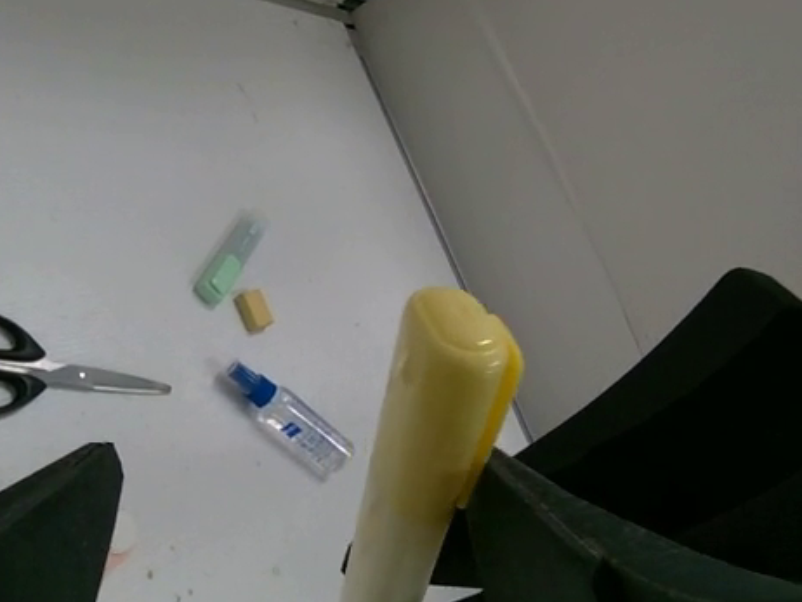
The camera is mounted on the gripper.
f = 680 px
Question: lateral delta fingertips to the small yellow block
a) right by 47 mm
b) left by 47 mm
Answer: b) left by 47 mm

Question: How far is the fingertip position from the yellow highlighter at pixel 455,373?
a) 27 mm
b) 53 mm
Answer: b) 53 mm

Question: if the hand moves 100 mm straight ahead, does it still fall short of the green highlighter at pixel 219,276
a) No
b) Yes
Answer: b) Yes

